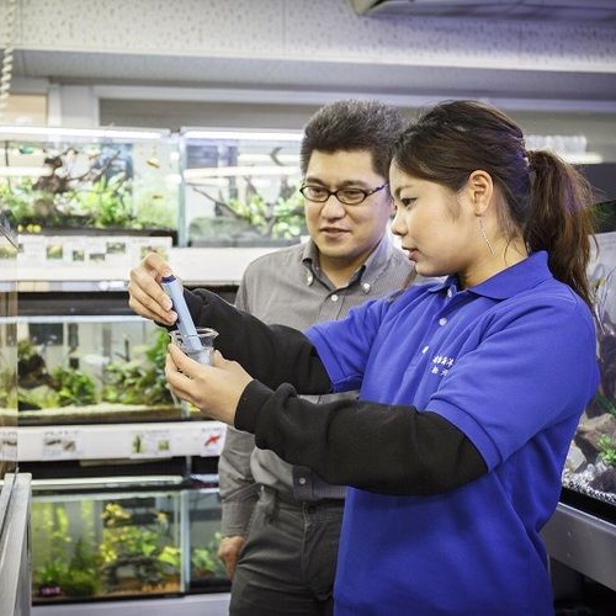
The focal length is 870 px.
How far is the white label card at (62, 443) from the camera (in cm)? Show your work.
Opposite edges: (42, 444), (78, 444)
True span ~ 14.6 cm
Apparent span = 78 - 42 = 36 px
Depth = focal length * true span / apparent span = 870 * 14.6 / 36 = 352.8 cm
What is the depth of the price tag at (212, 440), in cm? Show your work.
Opposite edges: (212, 425), (212, 456)
True span ~ 13.0 cm
Apparent span = 456 - 425 = 31 px
Depth = focal length * true span / apparent span = 870 * 13.0 / 31 = 364.8 cm
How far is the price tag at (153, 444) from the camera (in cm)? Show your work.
Opposite edges: (131, 444), (171, 444)
True span ~ 16.2 cm
Apparent span = 171 - 131 = 40 px
Depth = focal length * true span / apparent span = 870 * 16.2 / 40 = 352.4 cm
